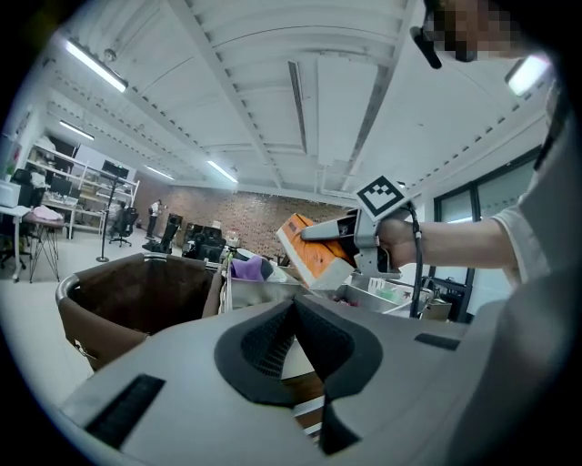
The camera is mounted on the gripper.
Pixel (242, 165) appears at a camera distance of 3.36 metres.
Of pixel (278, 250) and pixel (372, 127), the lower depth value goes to pixel (372, 127).
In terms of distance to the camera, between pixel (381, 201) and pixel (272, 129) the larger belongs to pixel (272, 129).
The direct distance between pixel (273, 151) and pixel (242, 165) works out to 1.21 metres.
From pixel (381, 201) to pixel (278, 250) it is 3.79 metres.
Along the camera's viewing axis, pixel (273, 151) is 2.61 metres out.
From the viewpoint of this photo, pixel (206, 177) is 4.07 metres away.
